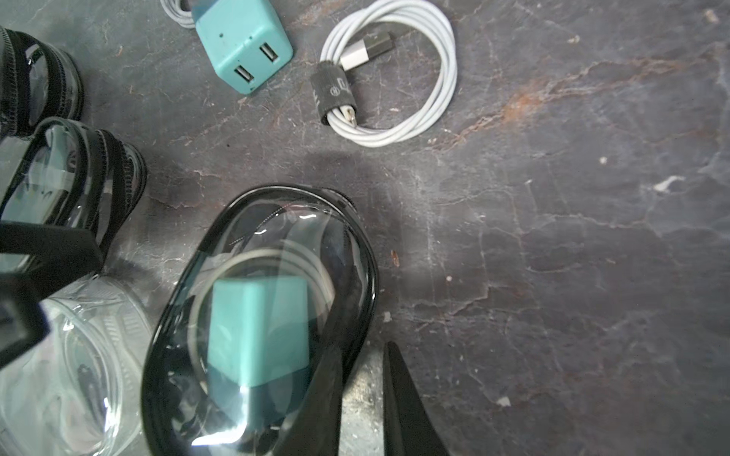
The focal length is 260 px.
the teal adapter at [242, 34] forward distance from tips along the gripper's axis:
9.3cm
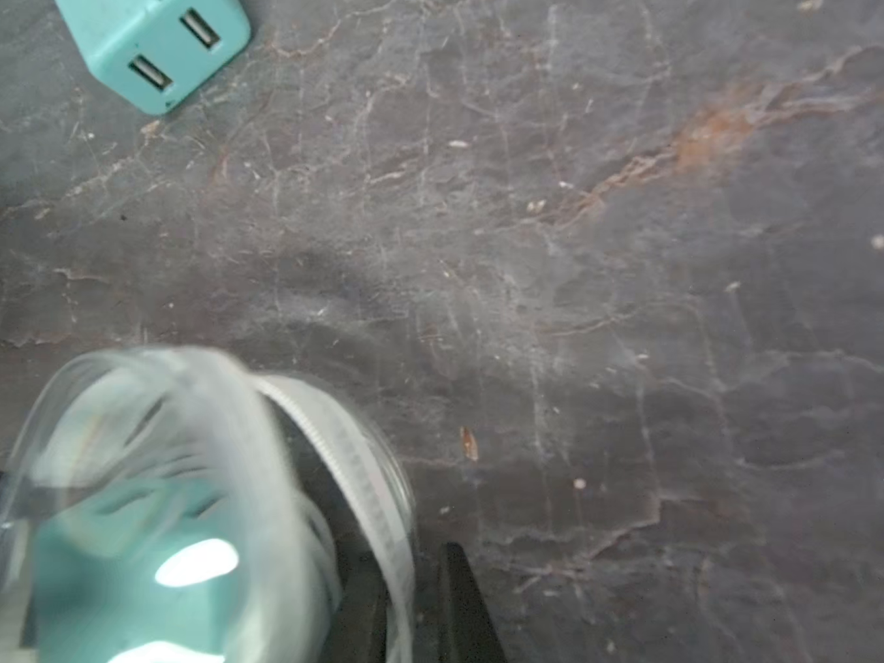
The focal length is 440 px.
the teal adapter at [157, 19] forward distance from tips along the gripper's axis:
6.8cm
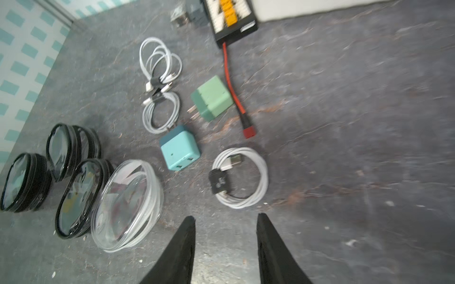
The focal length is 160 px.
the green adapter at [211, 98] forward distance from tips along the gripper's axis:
14.4cm
